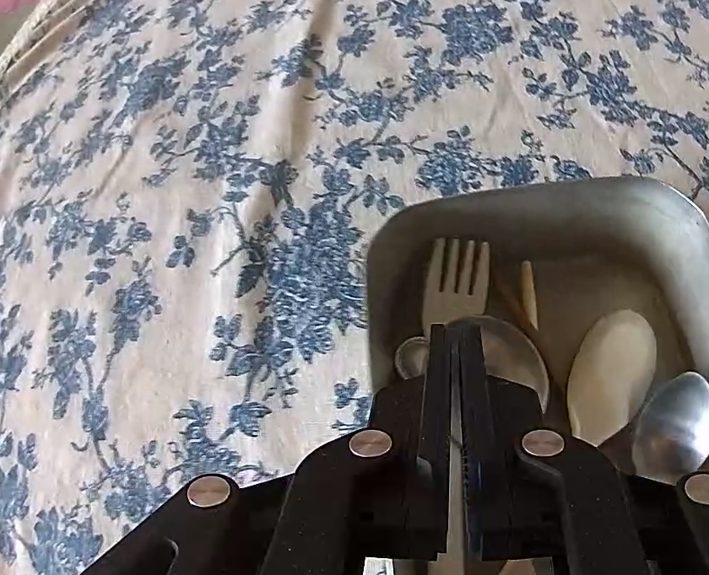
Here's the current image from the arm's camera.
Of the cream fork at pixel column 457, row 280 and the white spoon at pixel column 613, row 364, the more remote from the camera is the cream fork.
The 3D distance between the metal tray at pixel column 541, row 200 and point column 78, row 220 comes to 26.0 centimeters.
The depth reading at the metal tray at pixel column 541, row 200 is 17.6 centimeters.
